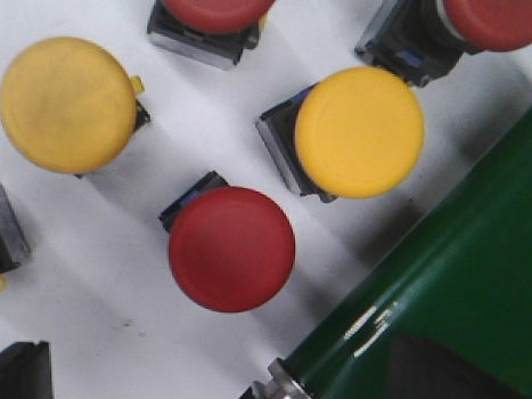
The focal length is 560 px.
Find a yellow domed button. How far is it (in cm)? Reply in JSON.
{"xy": [359, 128], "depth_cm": 16.3}
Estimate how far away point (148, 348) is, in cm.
24.4
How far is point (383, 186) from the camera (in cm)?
16.7
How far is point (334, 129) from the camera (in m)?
0.16
